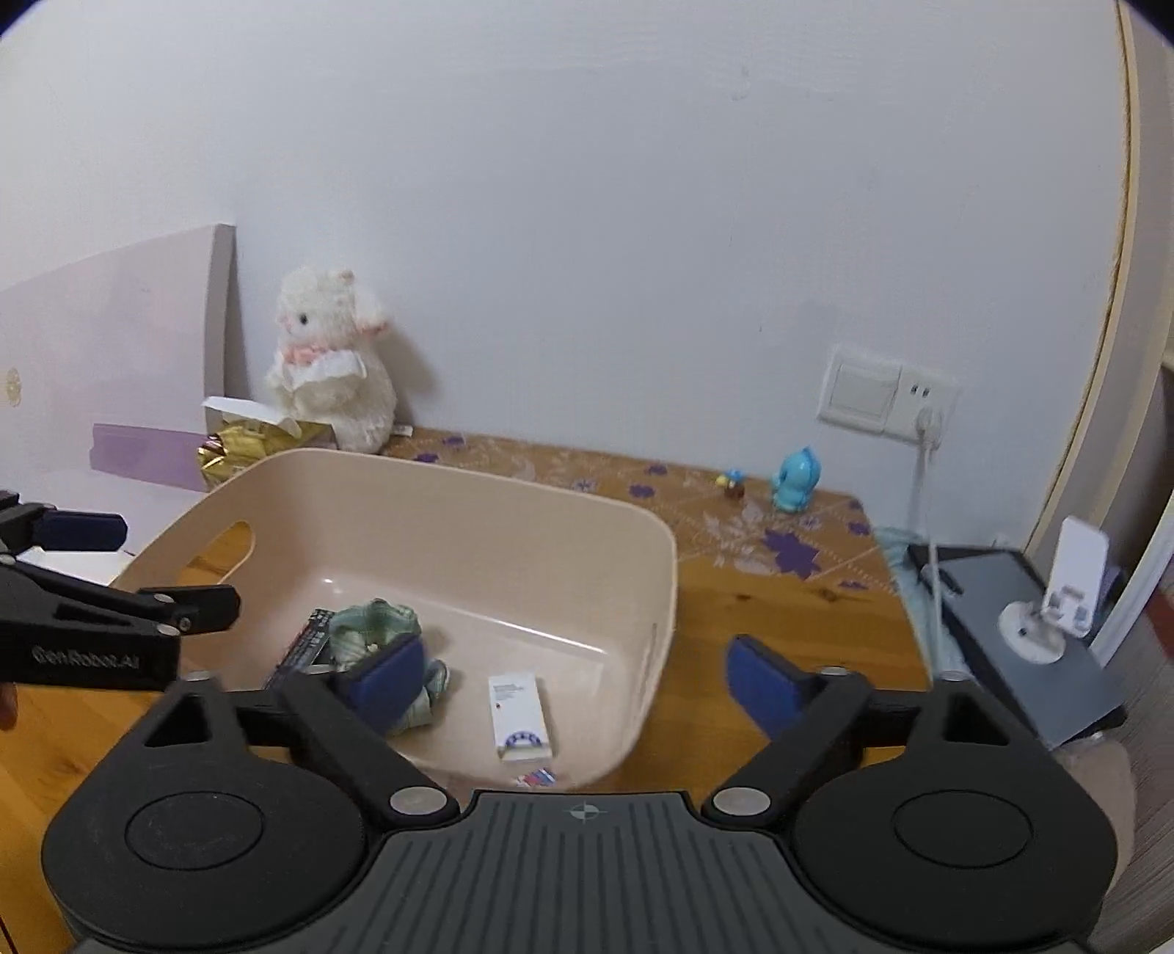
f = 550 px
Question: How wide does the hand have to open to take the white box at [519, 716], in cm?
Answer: About 3.2 cm

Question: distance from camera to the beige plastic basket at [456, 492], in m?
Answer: About 0.364 m

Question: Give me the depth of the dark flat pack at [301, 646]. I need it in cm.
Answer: About 33.2 cm

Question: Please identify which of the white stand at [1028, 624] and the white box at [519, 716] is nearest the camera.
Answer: The white box

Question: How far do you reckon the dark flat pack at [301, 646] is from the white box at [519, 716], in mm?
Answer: About 157 mm

